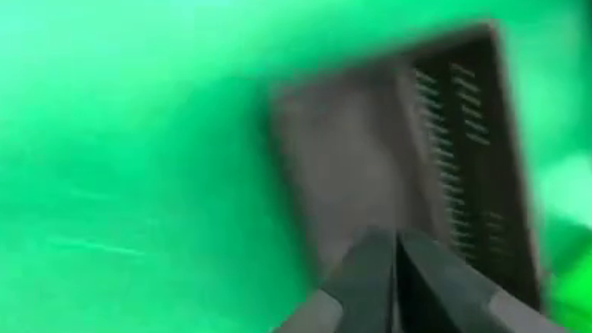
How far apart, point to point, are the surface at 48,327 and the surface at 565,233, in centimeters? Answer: 31.3 cm
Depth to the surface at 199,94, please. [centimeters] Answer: 21.2 cm
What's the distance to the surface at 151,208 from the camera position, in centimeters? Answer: 20.9 cm
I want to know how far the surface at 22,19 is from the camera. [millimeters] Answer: 183 mm
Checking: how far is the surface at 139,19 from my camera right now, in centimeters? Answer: 19.9 cm
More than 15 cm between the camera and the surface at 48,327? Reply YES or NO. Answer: YES
